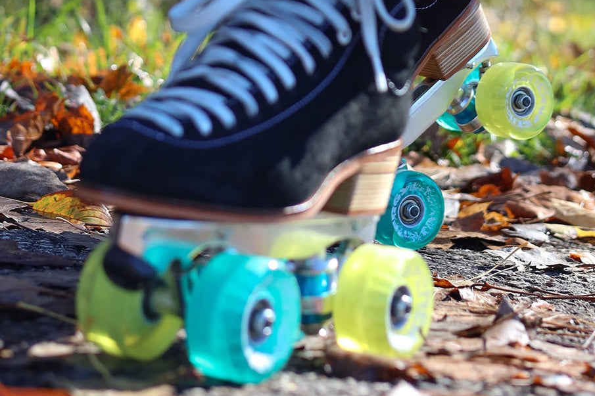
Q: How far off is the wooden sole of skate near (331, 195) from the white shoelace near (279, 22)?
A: 10.4 cm
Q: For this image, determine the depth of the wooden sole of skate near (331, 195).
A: 78.9 cm
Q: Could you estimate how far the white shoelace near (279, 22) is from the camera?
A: 74.9 cm
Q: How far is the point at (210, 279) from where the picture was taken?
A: 69.5 cm
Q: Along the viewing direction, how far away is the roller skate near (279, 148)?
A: 72.3 cm
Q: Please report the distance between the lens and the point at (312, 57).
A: 74.9 cm
